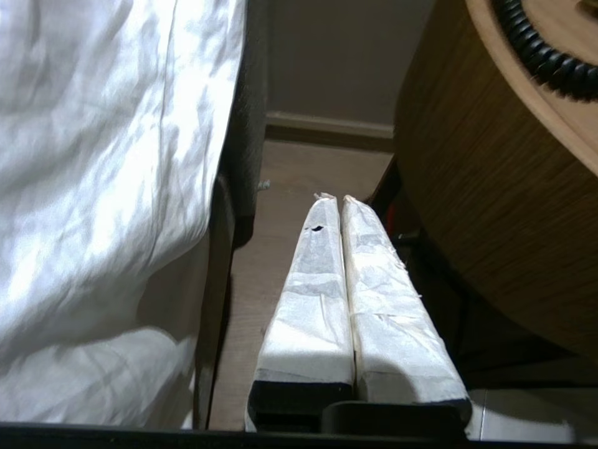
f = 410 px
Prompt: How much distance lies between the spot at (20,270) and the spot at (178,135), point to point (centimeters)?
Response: The 3D distance between the spot at (20,270) and the spot at (178,135) comes to 10.6 cm.

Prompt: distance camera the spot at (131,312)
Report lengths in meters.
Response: Looking through the camera, the spot at (131,312) is about 0.231 m away.

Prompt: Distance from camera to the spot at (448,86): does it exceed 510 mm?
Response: No.

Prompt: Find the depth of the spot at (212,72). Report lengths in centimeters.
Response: From where the picture was taken, the spot at (212,72) is about 23.0 cm away.

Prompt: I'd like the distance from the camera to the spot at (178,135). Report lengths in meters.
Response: From the viewpoint of this photo, the spot at (178,135) is 0.220 m away.

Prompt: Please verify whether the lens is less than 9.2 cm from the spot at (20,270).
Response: No.

